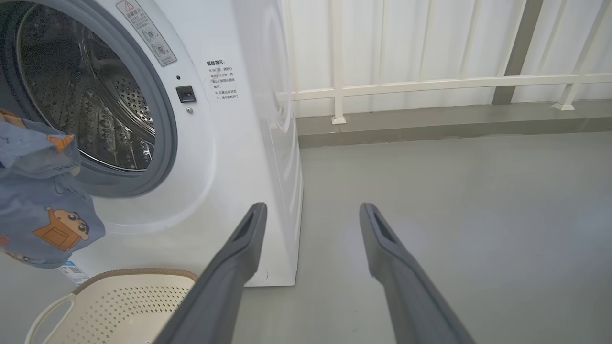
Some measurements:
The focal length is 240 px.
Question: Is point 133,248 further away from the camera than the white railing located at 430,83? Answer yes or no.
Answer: no

